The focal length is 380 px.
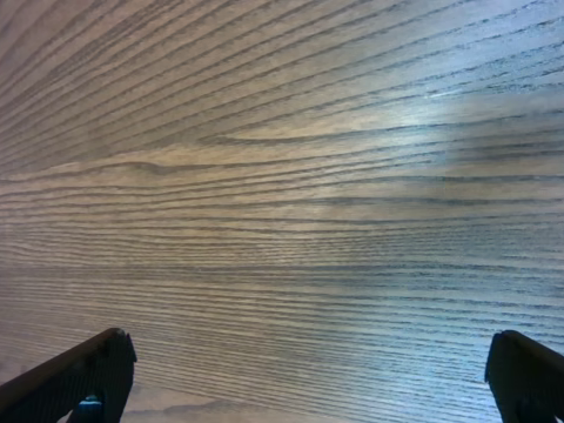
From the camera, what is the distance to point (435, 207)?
0.535 ft

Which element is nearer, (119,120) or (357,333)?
(357,333)

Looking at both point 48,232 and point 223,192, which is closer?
point 223,192

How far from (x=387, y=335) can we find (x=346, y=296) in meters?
0.028

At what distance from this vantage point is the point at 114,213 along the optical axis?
0.258m

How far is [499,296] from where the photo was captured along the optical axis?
15.8 cm

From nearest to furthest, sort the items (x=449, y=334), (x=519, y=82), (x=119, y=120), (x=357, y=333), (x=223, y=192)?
(x=519, y=82), (x=449, y=334), (x=357, y=333), (x=223, y=192), (x=119, y=120)

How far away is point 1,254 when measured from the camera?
33.1cm

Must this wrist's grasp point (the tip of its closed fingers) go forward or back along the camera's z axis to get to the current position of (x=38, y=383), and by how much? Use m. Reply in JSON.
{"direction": "back", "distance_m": 0.027}

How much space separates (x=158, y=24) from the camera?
8.33 inches

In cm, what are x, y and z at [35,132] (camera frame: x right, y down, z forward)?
(-17.1, -5.5, 27.8)

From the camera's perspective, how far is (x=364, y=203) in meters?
0.178

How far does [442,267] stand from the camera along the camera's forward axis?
167 mm

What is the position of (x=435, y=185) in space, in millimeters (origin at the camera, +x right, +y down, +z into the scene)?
(67, -11, 161)

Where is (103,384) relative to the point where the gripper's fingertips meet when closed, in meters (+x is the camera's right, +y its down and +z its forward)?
(-0.046, 0.003, -0.009)

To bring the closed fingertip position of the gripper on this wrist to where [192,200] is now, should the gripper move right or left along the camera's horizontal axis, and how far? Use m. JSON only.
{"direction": "left", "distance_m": 0.058}

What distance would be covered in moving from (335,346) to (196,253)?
0.097m

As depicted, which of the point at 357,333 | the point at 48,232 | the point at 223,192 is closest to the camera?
the point at 357,333

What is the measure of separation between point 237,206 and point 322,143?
2.37 inches

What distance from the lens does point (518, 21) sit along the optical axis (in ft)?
0.444

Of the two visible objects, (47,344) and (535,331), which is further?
(47,344)

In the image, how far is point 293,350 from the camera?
0.703 feet

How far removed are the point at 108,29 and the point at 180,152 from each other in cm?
8.4

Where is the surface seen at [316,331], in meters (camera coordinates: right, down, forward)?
(0.019, 0.065, 0.204)

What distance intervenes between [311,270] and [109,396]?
123 millimetres

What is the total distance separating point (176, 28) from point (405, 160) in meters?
0.140

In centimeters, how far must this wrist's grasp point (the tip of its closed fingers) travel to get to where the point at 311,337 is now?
11.7
